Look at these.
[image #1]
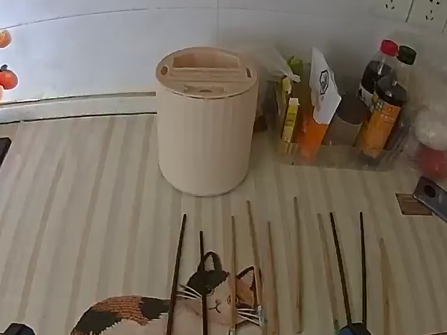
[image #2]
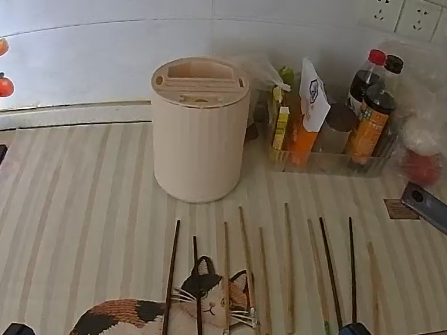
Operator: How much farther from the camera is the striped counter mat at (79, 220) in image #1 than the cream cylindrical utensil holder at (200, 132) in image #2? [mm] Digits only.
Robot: 89
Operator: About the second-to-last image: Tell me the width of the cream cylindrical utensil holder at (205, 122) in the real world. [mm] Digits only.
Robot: 139
